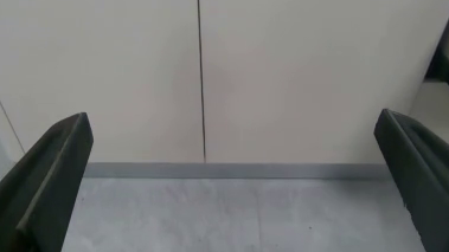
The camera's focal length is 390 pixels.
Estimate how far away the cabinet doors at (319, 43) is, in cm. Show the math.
Real size ~ 41.2 cm
Edges: (201, 43), (436, 43)
Size in the image = 436 - 201 = 235 px
Depth = focal length * real size / size in the image = 390 * 41.2 / 235 = 68.4 cm
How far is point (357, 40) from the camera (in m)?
0.67
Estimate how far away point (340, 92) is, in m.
0.75
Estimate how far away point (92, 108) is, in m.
0.78
